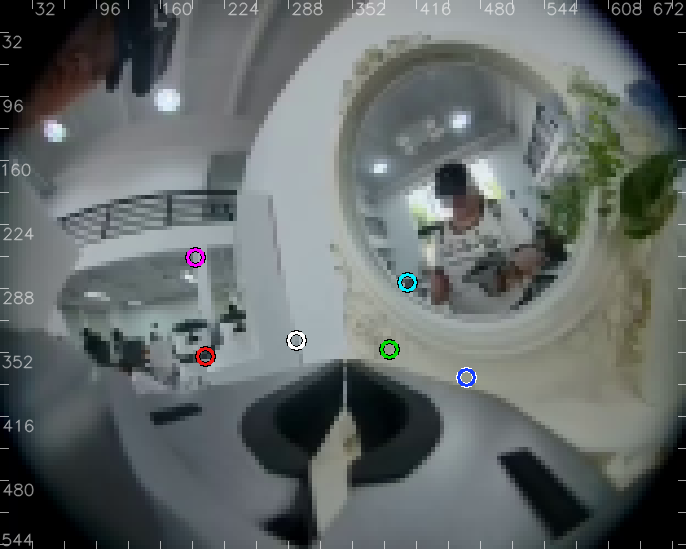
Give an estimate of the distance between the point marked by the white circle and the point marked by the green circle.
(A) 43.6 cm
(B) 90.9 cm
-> B
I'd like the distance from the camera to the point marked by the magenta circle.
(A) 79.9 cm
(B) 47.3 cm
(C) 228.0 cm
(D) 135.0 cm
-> C
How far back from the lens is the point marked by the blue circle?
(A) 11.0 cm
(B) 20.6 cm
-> B
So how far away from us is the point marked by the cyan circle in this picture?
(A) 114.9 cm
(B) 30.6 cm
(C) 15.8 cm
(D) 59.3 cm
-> B
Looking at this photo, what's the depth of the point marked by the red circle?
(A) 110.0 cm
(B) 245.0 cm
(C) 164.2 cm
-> C
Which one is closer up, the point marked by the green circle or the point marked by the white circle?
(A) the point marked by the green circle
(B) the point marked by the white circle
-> A
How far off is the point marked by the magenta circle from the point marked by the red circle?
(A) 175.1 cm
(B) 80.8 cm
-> A
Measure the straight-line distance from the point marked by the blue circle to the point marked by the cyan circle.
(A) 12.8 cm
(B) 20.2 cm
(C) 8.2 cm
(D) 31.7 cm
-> B
